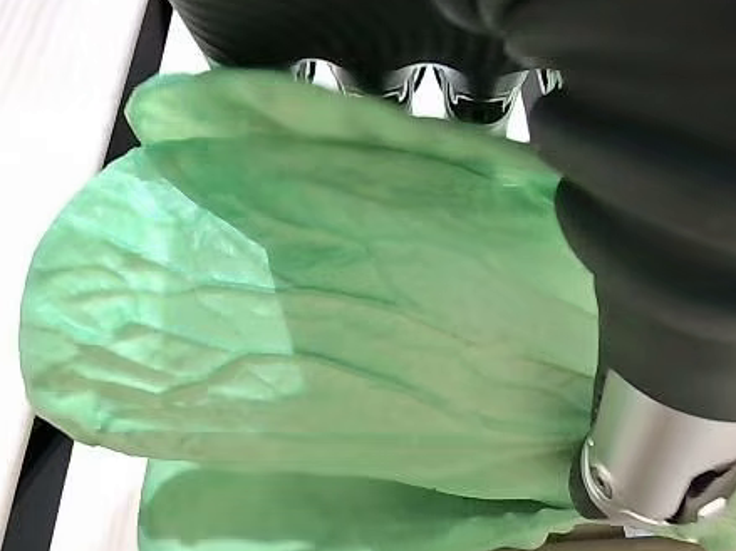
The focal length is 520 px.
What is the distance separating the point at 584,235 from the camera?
0.221ft

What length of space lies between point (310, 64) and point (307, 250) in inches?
1.55

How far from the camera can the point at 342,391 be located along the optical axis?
0.111 metres

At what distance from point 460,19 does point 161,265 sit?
0.079m

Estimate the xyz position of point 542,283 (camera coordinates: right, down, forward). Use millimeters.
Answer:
(37, 2, 108)

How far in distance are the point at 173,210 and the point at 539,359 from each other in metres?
0.083

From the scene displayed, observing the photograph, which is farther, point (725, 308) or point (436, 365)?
point (436, 365)

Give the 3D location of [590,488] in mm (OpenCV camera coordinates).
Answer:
(46, 44, 100)

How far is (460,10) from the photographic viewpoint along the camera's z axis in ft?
0.216

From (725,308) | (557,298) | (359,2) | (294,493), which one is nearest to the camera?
(725,308)

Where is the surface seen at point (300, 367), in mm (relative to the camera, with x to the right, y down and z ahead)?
(-14, 20, 112)

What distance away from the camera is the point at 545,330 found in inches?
4.14

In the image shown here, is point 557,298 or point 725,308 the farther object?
point 557,298

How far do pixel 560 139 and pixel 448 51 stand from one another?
0.128ft

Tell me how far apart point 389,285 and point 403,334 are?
1.1cm

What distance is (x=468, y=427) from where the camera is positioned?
0.107 m

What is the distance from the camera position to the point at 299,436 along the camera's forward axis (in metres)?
0.112

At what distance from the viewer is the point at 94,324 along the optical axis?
0.380ft

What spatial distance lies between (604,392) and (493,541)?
58mm

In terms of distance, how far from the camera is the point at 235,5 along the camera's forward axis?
0.089 m

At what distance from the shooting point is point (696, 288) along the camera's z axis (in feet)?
0.186

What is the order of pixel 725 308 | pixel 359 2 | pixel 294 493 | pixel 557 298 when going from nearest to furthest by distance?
pixel 725 308 → pixel 359 2 → pixel 557 298 → pixel 294 493

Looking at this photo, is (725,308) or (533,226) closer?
(725,308)
